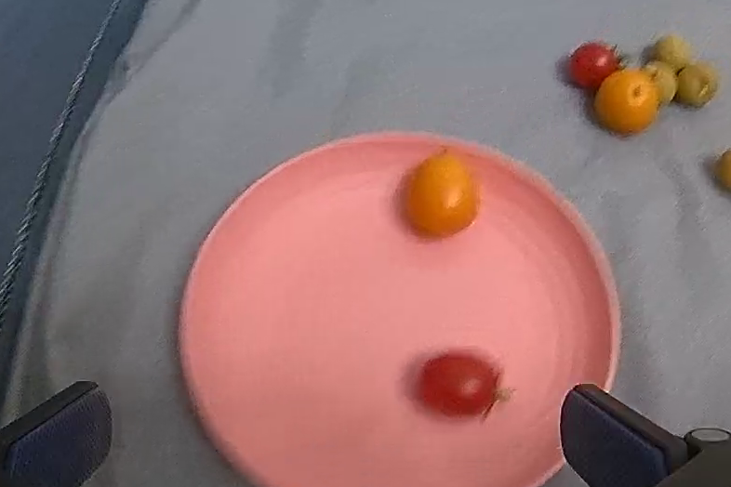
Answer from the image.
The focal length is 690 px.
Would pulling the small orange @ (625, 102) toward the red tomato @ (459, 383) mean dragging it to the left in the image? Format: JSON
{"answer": "yes"}
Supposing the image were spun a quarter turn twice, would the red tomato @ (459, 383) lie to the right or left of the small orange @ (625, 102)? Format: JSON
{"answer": "right"}
